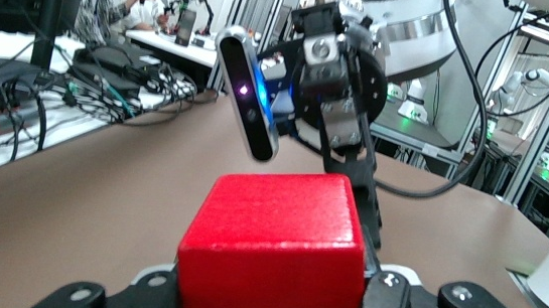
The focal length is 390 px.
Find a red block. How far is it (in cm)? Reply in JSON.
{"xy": [271, 248], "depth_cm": 10.3}
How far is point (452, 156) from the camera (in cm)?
224.0
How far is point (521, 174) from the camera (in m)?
1.46
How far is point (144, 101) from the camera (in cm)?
115.1
